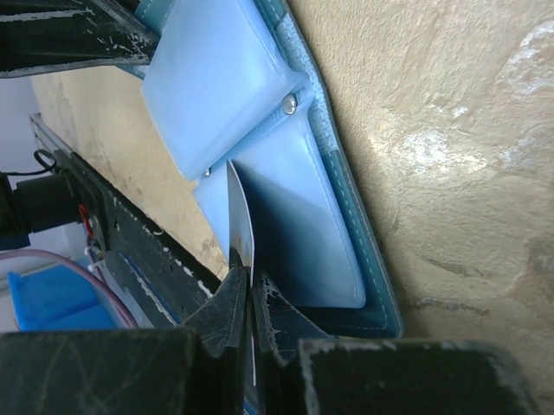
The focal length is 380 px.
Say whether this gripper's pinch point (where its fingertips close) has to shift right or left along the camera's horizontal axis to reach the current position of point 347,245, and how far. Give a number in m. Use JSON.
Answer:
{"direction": "right", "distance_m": 0.032}

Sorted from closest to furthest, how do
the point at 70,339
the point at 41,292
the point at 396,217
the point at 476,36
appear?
the point at 70,339
the point at 476,36
the point at 396,217
the point at 41,292

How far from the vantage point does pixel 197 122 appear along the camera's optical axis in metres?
0.154

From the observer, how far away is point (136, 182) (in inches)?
11.47

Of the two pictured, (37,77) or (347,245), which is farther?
(37,77)

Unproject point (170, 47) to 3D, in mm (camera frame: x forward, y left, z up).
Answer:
(156, 45, 67)

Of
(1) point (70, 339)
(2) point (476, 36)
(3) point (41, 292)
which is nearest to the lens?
(1) point (70, 339)

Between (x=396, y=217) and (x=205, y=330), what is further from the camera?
(x=396, y=217)

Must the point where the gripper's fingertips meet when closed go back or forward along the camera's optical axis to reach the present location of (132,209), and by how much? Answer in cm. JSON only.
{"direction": "forward", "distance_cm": 17.1}

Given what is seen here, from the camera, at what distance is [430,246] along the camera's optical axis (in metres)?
0.102

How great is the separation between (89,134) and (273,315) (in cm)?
34.9

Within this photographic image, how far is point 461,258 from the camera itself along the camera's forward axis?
96 millimetres

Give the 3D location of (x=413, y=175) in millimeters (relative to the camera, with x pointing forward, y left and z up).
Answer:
(100, -35, 8)

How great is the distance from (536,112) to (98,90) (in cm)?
30.8

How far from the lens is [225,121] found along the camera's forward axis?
13.9 centimetres

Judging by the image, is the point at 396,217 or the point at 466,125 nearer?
the point at 466,125

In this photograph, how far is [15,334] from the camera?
3.2 centimetres

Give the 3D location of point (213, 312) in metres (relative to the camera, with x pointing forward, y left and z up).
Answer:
(0.092, 0.016, -0.026)

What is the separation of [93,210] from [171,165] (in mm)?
226

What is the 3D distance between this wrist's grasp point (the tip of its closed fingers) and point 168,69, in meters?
0.097

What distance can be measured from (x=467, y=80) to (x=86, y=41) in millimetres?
155

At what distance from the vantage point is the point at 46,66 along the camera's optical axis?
16.1 centimetres

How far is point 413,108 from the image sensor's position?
0.312 ft

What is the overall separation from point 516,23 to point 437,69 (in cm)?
1.7

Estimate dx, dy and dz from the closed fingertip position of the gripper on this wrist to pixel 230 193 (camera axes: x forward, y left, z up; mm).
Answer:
(7, 9, 34)

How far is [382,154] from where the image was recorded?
106 mm

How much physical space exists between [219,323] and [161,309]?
0.796 ft
